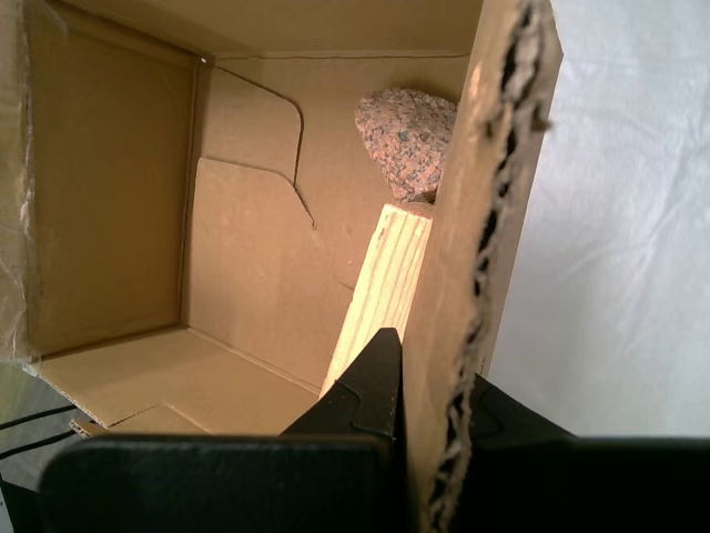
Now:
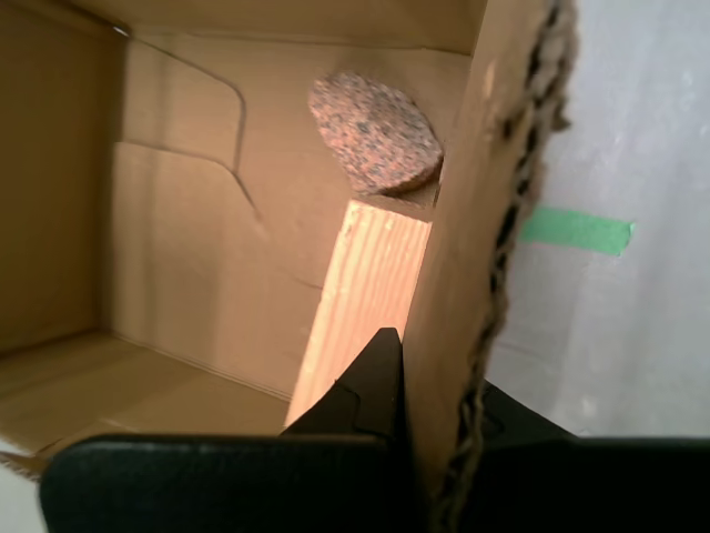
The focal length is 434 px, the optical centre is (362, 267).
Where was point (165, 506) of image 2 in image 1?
on the gripper
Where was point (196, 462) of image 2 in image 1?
on the gripper
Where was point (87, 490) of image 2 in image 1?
on the gripper
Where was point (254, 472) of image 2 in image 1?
on the gripper
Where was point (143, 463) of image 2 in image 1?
on the gripper
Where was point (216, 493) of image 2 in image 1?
on the gripper
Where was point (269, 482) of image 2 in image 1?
on the gripper
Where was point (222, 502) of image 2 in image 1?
on the gripper
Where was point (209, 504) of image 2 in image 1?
on the gripper
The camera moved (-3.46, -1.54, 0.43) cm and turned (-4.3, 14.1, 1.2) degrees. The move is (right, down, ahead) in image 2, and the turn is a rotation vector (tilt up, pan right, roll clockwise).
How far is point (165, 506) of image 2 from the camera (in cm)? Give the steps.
Match in image 1: it moves with the camera, so can't triangulate
Estimated depth ≈ 3.6 cm
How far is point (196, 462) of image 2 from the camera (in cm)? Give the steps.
Match in image 1: it moves with the camera, so can't triangulate
Estimated depth ≈ 3.4 cm
